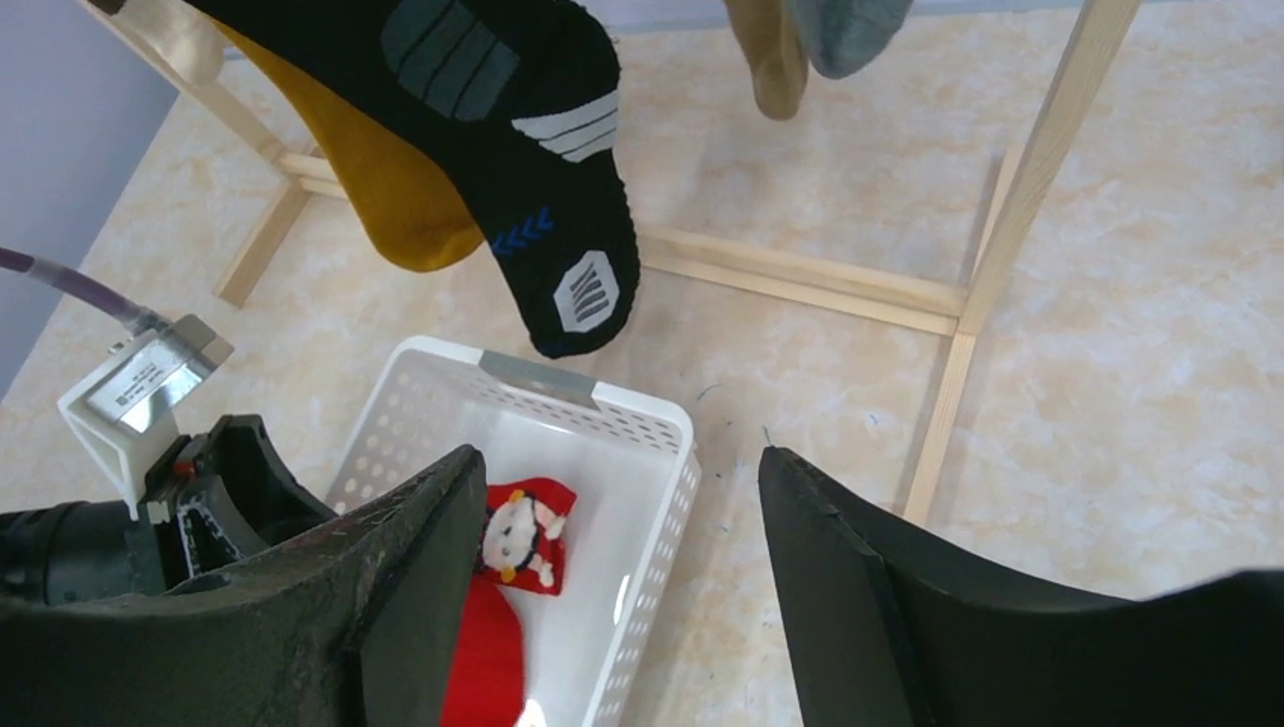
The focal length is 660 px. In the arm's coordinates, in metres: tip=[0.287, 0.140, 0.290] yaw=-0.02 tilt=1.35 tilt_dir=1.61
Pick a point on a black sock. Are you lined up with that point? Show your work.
Black sock: pixel (521, 152)
Going straight down, the gripper lands at: (753, 608)
Offset right in the image: about -0.072 m
Offset up in the image: about 0.179 m
Image right, in the arm's axes = (cos(yaw), sin(yaw)) = (cos(-0.02), sin(-0.02)) = (1.000, -0.020)
Image up, in the arm's axes = (-sin(yaw), cos(yaw)) = (0.020, 1.000)
Move = offset right * image right + offset up * image up = -0.072 * (1.000, -0.020) + 0.179 * (0.020, 1.000) = (-0.068, 0.180) m
New position = tip + move = (0.287, 0.140) + (-0.068, 0.180) = (0.219, 0.320) m
Length of the move = sqrt((-0.068)^2 + 0.180^2) = 0.192 m
Lined up (within 0.02 m)? 0.192 >= 0.02, so no
